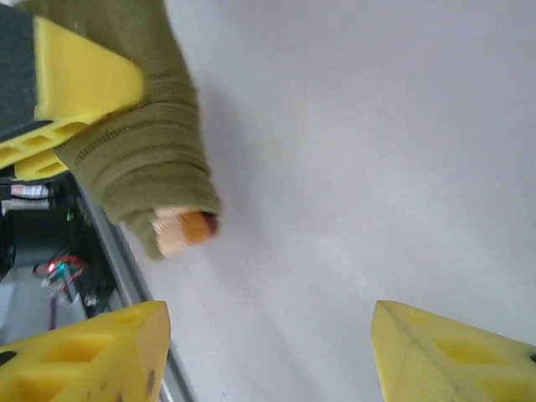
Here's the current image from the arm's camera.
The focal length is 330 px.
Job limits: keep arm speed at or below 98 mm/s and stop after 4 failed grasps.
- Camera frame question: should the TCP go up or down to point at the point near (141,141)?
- Up
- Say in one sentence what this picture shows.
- A wrist camera looks over a pale surface where olive-green ribbed fabric lies by a yellow and black gripper, with another pair of yellow fingers in the foreground.
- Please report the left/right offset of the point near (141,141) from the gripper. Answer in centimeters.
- Left 4.9 cm
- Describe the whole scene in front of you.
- A pale, mostly bare surface fills most of the view, with two yellow gripper fingers showing at the bottom corners. At the upper left, another yellow and black gripper is by an olive-green piece of ribbed fabric, with something tan, orange and dark red showing at its end. Beyond the edge of the surface, at the lower left, there is a dark area with black equipment and some wires.
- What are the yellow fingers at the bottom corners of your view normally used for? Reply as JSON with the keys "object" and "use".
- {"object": "gripper fingers", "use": "grasping and holding objects"}
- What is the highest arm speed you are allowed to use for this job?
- The highest allowed arm speed is 98 mm/s.
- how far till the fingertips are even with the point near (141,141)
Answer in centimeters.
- Roughly 5.2 cm
